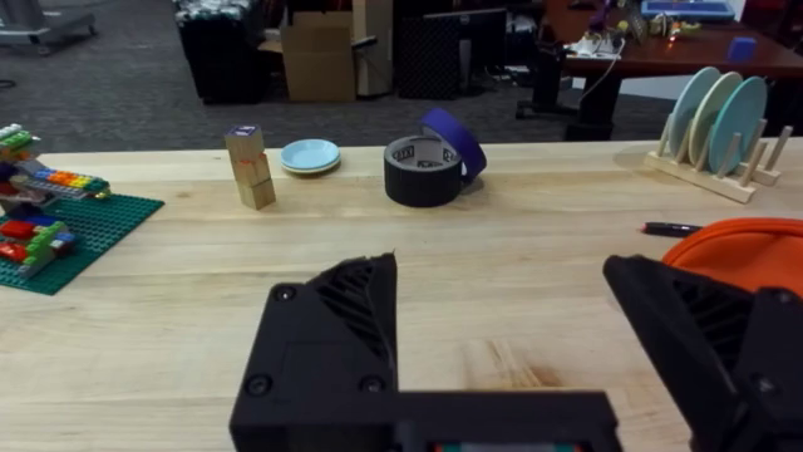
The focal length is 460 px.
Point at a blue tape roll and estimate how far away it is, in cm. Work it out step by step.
Location: (442, 126)
Edge pixels: (429, 111), (480, 172)
Apparent size = √((480 - 429)² + (172 - 111)²) = 80 px
Actual size ≈ 9.1 cm
Depth = focal length · actual size / apparent size = 460 · 9.1 / 80 = 52.3 cm
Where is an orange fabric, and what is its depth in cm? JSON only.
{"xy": [743, 251], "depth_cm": 33.2}
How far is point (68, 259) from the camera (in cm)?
46.1
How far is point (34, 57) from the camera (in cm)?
420.5
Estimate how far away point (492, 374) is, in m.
0.347
